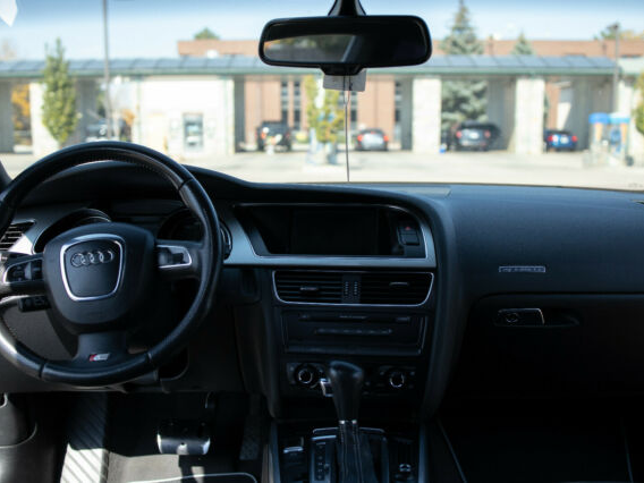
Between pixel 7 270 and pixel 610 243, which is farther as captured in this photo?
pixel 610 243

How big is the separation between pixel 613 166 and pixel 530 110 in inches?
359

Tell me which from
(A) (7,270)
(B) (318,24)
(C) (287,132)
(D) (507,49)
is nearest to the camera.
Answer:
(A) (7,270)

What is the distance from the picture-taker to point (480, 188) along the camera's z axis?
3408mm

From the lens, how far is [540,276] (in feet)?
9.24

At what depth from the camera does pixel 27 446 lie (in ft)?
10.0

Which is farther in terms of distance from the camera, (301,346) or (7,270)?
(301,346)

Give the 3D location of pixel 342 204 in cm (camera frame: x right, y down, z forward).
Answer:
(8, -14, 268)

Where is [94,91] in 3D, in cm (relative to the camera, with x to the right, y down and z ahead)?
(-360, -238, 1075)

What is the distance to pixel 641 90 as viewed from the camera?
46.3 ft

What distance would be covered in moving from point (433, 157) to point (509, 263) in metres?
6.67

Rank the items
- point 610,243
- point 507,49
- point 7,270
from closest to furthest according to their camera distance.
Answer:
1. point 7,270
2. point 610,243
3. point 507,49

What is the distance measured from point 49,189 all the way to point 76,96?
8.40 meters

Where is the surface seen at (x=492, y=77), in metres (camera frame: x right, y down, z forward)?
(2.59, -2.48, 10.42)

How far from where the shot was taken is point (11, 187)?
1998mm

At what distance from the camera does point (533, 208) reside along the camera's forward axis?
304 centimetres

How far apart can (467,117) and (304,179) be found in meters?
32.4

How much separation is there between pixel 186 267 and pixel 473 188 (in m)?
1.84

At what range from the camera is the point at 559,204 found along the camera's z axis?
3098mm

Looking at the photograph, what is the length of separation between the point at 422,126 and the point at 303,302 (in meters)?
11.4

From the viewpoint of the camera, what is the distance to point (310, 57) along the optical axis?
2.58 metres

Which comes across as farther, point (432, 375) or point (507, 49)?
point (507, 49)

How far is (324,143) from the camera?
4095 millimetres
